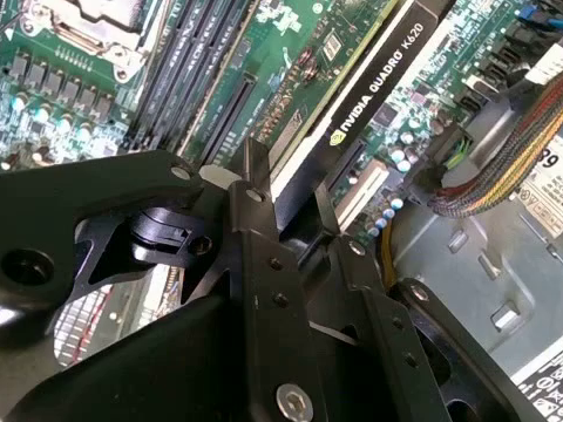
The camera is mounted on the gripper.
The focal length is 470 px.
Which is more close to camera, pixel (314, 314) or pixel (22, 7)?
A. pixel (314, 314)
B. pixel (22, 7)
A
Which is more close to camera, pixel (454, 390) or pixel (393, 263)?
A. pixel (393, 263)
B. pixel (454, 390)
B
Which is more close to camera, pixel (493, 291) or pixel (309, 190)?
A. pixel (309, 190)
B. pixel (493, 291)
A
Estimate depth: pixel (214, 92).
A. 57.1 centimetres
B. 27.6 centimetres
B
